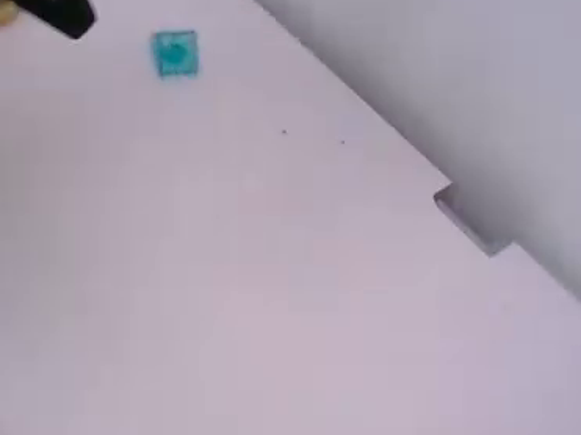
I need the width of the teal block. (Unit: cm)
approx. 3.8 centimetres

If I'm looking through this camera, how far away is the teal block? (Unit: cm)
approx. 49.4 centimetres

